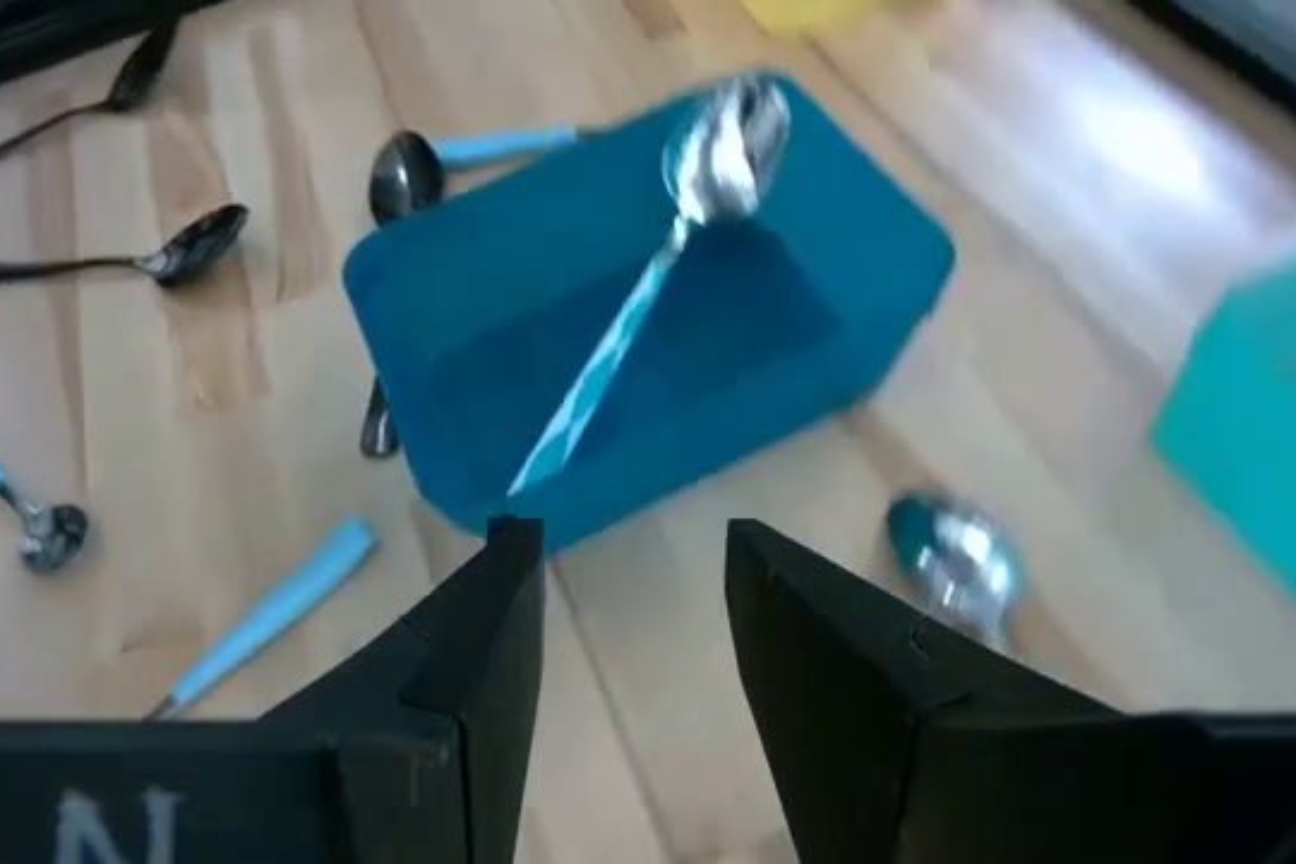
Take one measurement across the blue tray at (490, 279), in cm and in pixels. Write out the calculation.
Real size ≈ 13.3 cm
Edge pixels: (586, 141), (727, 462)
Size in the image = √((727 − 586)² + (462 − 141)²) = 351 px
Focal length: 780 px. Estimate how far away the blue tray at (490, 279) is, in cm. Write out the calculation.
Distance = focal length × real size ÷ size in the image = 780 × 13.3 ÷ 351 = 29.6 cm
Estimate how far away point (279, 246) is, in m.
0.39
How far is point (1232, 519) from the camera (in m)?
0.25
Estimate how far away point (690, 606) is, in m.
0.27
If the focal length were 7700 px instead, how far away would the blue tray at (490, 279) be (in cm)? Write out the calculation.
Distance = focal length × real size ÷ size in the image = 7700 × 13.3 ÷ 351 = 291.8 cm
